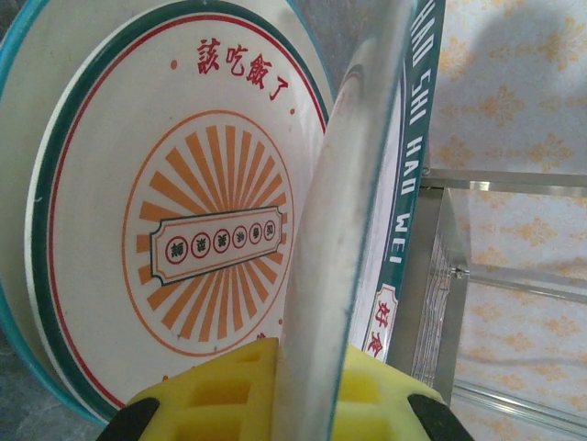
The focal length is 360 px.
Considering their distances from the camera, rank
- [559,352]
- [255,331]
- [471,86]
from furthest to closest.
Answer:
[559,352] → [471,86] → [255,331]

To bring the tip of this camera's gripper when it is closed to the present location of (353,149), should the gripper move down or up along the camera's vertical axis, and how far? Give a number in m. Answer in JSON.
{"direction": "up", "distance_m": 0.048}

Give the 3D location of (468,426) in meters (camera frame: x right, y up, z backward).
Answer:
(0.419, -0.480, -0.835)

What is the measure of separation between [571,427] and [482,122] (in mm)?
703

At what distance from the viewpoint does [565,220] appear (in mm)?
549

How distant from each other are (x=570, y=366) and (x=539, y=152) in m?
0.474

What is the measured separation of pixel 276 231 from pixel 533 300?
2.178 ft

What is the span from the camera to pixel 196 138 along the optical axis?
0.488 ft

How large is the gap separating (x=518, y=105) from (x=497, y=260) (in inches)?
11.27

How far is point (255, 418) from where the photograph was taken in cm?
5.7

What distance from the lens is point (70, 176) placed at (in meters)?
0.109

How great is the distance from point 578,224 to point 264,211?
574 mm

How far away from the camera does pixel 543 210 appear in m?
0.557

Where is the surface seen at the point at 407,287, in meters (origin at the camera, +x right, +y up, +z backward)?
(0.101, -0.056, -0.306)

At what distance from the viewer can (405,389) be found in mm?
64

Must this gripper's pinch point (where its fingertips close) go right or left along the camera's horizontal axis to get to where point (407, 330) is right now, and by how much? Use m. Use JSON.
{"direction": "right", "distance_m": 0.096}

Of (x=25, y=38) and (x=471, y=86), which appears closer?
(x=25, y=38)

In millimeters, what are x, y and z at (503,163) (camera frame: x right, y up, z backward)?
(326, 88, -542)

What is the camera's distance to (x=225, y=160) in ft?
0.537

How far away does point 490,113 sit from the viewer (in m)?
0.510

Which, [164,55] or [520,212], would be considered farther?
[520,212]

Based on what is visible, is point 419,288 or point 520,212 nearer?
point 419,288

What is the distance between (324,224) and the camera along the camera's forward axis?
6.7 centimetres

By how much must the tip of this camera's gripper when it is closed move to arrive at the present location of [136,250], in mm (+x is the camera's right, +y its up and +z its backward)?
(-57, 24, -37)

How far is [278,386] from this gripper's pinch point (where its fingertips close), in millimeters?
30

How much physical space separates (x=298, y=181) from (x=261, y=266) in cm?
5.5

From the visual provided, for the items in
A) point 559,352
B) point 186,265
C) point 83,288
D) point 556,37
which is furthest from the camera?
point 559,352
